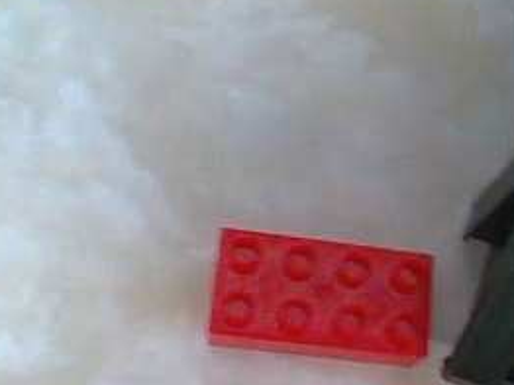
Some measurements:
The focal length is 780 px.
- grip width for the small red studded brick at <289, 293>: 3.3 cm.
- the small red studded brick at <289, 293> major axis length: 6.2 cm.
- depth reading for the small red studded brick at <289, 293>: 22.2 cm.
